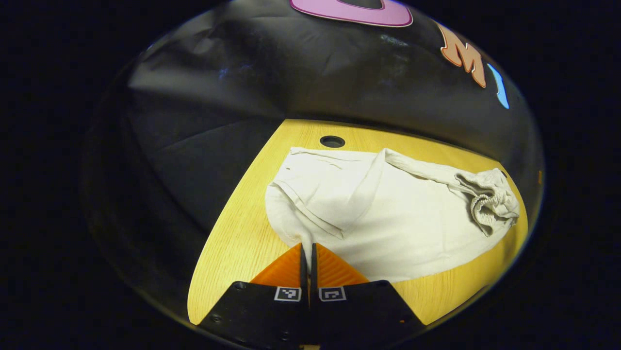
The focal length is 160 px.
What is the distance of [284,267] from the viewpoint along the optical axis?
3.63 inches

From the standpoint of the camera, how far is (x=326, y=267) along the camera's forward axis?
93 millimetres

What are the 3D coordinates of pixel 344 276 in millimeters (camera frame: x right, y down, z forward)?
(22, 73, 80)

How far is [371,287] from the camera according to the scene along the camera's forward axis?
0.194ft

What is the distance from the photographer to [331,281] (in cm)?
7.6

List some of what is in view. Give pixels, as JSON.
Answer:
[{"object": "elastic waist", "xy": [490, 201]}]

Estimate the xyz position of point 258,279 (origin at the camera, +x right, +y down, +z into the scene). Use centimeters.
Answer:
(-3.3, 7.3, 7.5)

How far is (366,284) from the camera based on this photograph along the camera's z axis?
2.48 inches

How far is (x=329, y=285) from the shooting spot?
72 mm

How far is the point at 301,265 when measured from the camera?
9.6 cm

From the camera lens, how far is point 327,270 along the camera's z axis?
0.089m
